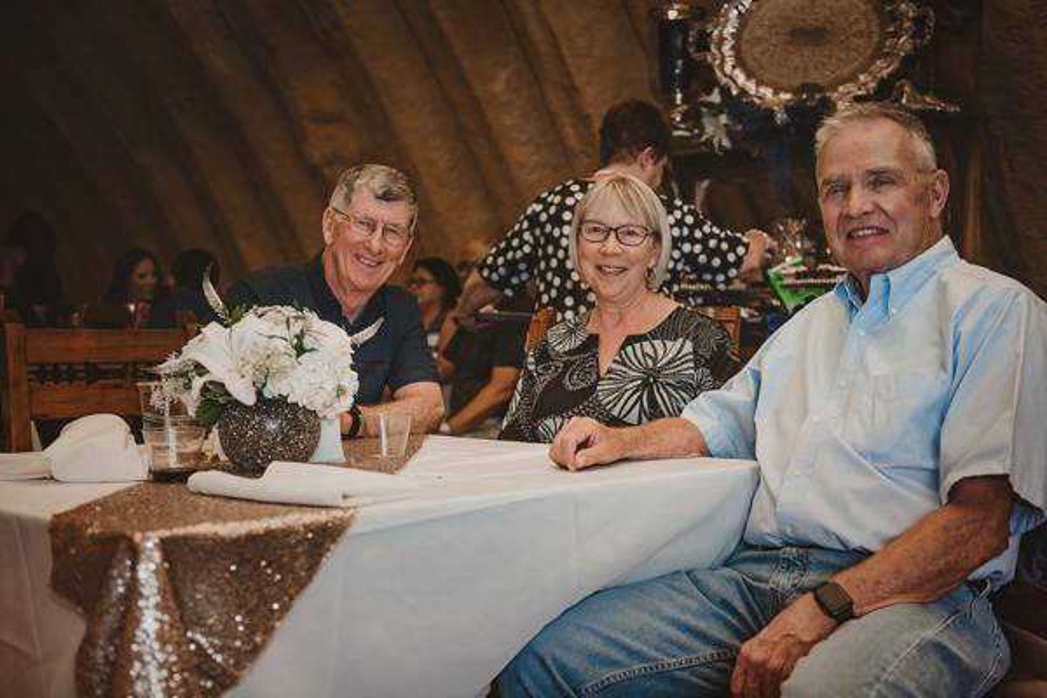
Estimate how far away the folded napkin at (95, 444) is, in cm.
193.0
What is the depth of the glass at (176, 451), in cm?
194.0
